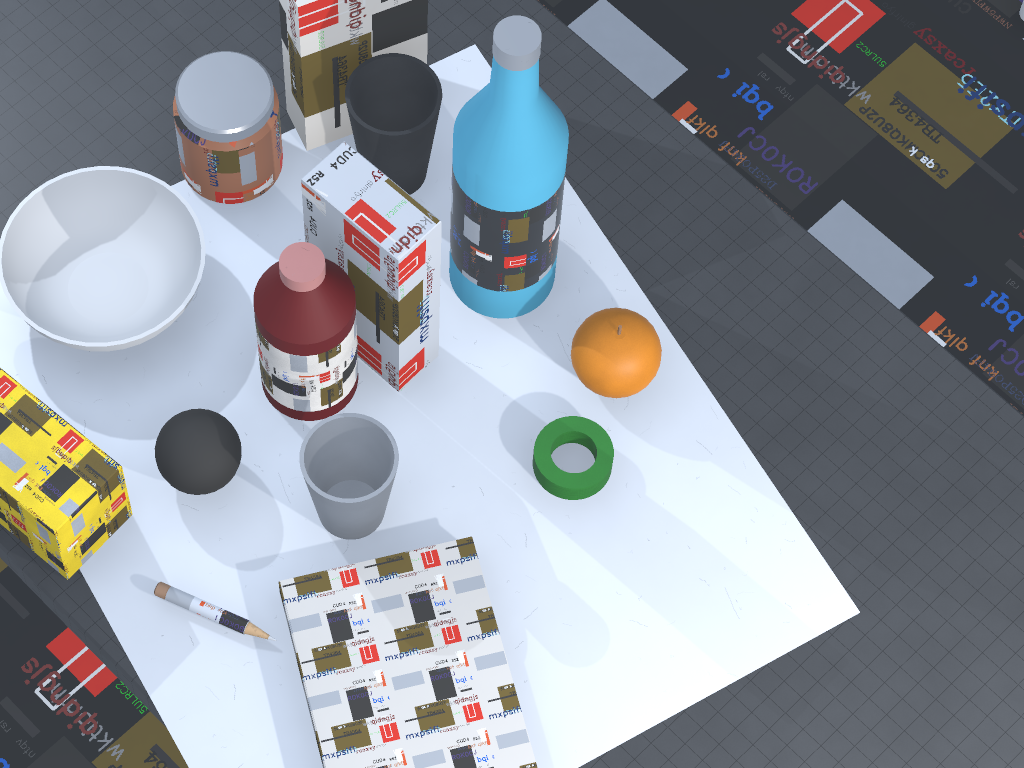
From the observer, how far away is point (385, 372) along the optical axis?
1.902m

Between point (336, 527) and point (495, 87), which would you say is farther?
point (336, 527)

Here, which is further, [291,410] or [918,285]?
[918,285]

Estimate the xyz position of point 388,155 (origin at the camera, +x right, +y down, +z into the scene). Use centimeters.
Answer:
(-8.7, -16.0, 191.4)

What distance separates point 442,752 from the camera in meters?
1.774

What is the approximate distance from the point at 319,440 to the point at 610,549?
0.703 ft

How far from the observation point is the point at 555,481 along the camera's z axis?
6.111 feet

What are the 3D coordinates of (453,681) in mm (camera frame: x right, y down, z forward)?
(-38, 196, 1796)

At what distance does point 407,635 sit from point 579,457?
0.603ft

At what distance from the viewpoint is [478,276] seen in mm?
1893

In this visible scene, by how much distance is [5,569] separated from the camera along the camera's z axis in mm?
2818

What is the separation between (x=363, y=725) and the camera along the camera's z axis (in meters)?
1.780

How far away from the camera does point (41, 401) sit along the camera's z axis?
71.25 inches

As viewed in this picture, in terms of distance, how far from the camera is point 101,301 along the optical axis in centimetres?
193.0

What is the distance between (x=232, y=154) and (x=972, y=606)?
1.963ft

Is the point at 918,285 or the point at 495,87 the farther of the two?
the point at 918,285

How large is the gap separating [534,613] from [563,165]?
0.991ft
